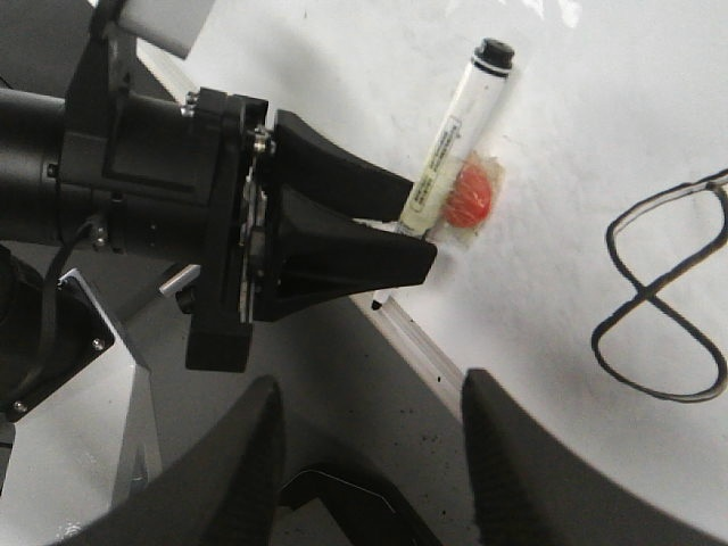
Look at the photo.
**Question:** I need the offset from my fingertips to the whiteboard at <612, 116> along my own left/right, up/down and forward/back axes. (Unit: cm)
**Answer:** Shift 8.9 centimetres right, 4.9 centimetres up and 10.9 centimetres forward.

